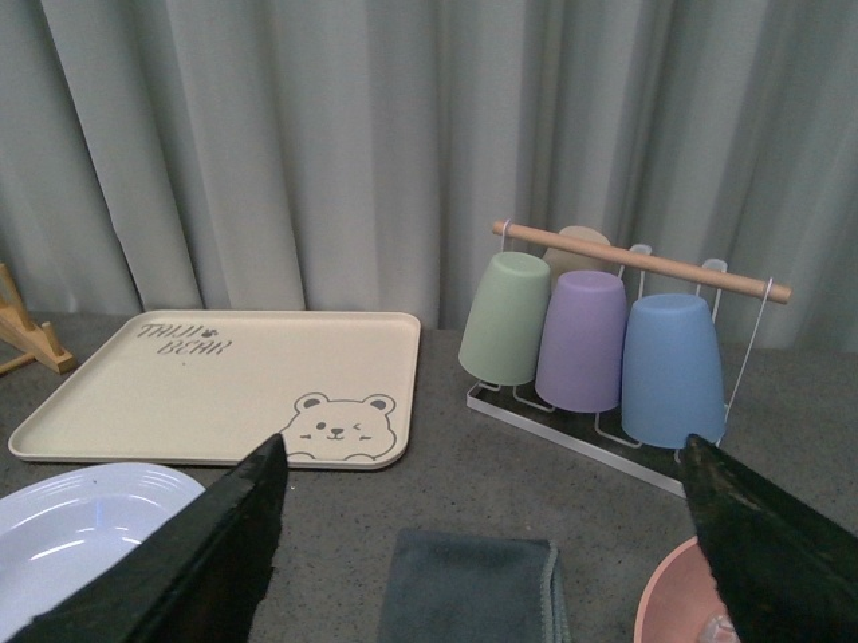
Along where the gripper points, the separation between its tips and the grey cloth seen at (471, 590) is 14.9 centimeters.
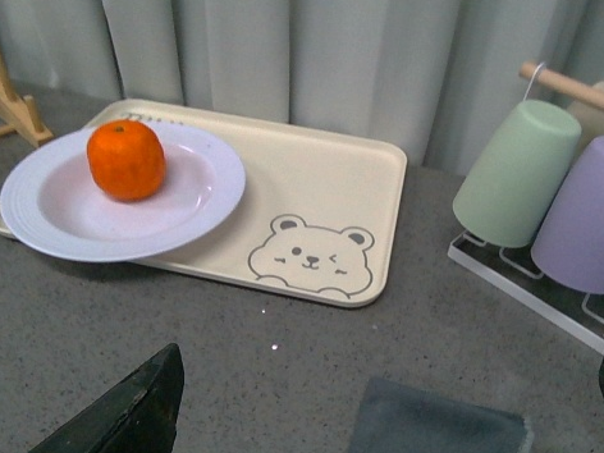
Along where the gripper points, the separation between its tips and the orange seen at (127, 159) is 37.8 centimeters.
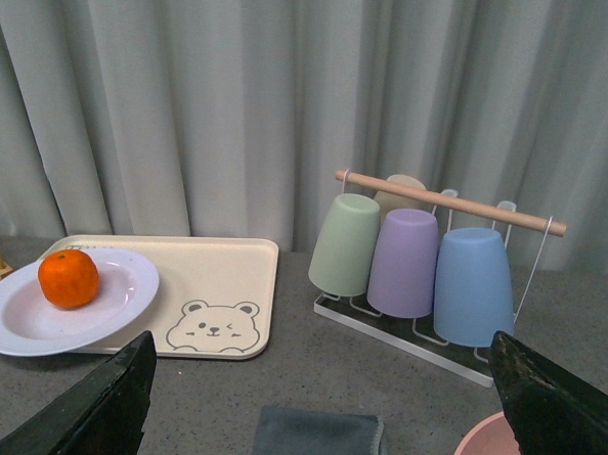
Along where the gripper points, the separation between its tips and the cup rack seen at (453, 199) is 33.9 centimeters.
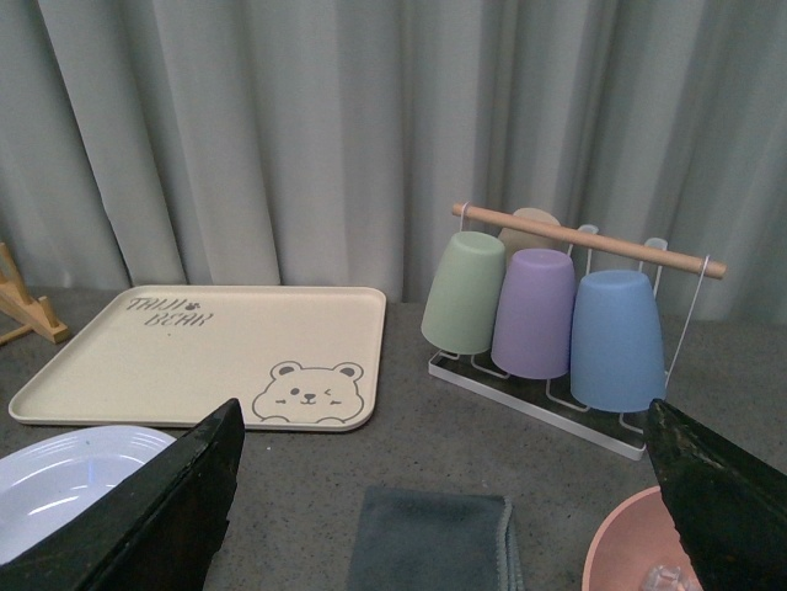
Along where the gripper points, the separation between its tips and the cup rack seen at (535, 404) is 30.0 centimeters.
